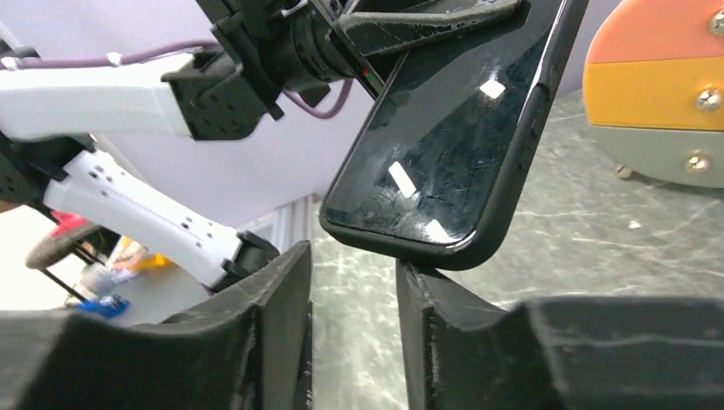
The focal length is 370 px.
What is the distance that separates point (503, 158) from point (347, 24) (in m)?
0.113

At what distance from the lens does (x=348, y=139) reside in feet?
2.346

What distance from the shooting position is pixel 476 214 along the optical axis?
0.098 meters

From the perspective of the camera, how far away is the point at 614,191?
0.484 meters

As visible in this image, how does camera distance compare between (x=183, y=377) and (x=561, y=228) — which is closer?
(x=183, y=377)

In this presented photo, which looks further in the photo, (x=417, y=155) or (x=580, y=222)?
(x=580, y=222)

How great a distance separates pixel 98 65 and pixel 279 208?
0.507 metres

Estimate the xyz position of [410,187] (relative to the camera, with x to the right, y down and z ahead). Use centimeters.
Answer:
(1.3, -0.5, 12.0)

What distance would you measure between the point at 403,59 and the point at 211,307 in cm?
13.6

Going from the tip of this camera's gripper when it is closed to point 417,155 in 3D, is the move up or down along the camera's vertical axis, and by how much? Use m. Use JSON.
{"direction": "up", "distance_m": 0.035}

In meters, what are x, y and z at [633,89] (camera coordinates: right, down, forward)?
(0.284, -0.123, 0.394)

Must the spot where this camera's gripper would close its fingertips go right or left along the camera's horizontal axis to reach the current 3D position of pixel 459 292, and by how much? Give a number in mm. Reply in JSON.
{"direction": "right", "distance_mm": 28}

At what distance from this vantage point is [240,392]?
6.5 centimetres

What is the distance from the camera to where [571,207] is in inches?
19.45

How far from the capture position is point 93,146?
1.316 feet

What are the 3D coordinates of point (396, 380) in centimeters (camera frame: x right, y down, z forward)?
(3.2, 20.1, 42.0)

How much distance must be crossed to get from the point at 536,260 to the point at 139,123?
450mm

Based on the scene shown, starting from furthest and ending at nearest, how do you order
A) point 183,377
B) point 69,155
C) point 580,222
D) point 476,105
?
point 580,222 → point 69,155 → point 476,105 → point 183,377

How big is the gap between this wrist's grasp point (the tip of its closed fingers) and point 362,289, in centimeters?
40.6

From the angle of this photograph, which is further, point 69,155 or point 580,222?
point 580,222

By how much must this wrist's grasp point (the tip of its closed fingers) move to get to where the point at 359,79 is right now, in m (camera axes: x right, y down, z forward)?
(0.001, -0.088, 0.059)

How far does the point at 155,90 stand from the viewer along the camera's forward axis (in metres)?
0.287

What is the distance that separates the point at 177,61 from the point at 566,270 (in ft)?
1.487

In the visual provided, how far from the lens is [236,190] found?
76.1 centimetres

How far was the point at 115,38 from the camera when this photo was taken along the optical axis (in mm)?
600

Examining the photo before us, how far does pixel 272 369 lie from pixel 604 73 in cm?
46.1

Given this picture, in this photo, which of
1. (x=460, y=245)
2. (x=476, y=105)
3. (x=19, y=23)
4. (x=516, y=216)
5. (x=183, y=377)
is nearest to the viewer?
(x=183, y=377)
